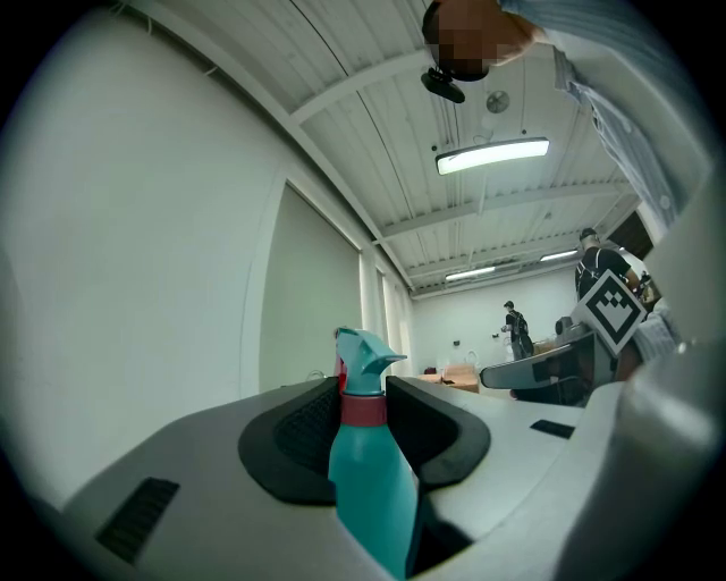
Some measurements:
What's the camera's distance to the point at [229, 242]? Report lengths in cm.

66.8

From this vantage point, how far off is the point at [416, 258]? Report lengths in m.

3.423

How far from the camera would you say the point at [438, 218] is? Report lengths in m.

2.189

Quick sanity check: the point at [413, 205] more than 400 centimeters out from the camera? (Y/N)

N.

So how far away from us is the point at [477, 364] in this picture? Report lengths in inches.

139.5

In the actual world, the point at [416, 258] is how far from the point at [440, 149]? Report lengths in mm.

2216

